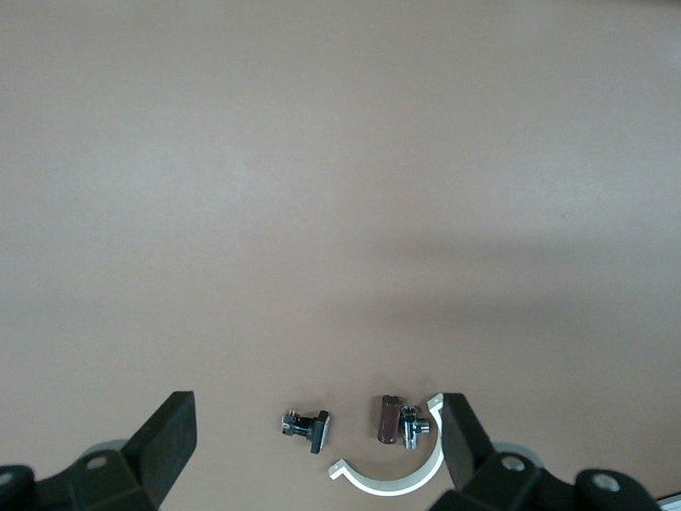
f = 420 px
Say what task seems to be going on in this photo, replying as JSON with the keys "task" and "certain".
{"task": "picking up or handling small parts on a plain flat surface", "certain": false}

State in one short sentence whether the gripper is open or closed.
The gripper is open, with its two black fingers spread wide apart.

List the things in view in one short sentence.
There are two black gripper fingers, a white curved piece, a dark brown cylinder-like piece and small dark, shiny metal-looking fittings on a plain beige-grey surface.

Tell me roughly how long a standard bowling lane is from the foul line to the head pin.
About 18 metres (60 feet)

Say the depth of the chrome fitting at x=410, y=427. (in centimeters) Digits only.
59.1

